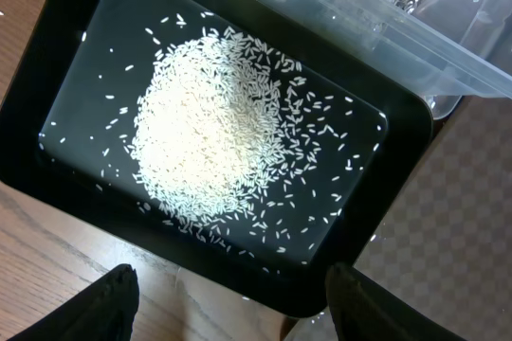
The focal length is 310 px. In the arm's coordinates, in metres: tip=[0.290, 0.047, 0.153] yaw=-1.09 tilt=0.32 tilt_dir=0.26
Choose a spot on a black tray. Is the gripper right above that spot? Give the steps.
Black tray: pixel (53, 173)
Where the gripper would land: (214, 184)
Gap right in the image ≈ -0.130 m
Gap up in the image ≈ 0.009 m
Image right, in the arm's axes = (cos(yaw), sin(yaw)) = (cos(-1.09), sin(-1.09)) = (0.462, -0.887)
Image up, in the arm's axes = (-sin(yaw), cos(yaw)) = (0.887, 0.462)
Move = gap right × image right + gap up × image up = -0.130 × (0.462, -0.887) + 0.009 × (0.887, 0.462) = (-0.052, 0.119) m
Goal = tip + move = (0.290, 0.047) + (-0.052, 0.119) = (0.238, 0.166) m
Distance to move = √((-0.052)² + 0.119²) = 0.130 m
Lined up (within 0.02 m)? 0.130 ≥ 0.02, so no
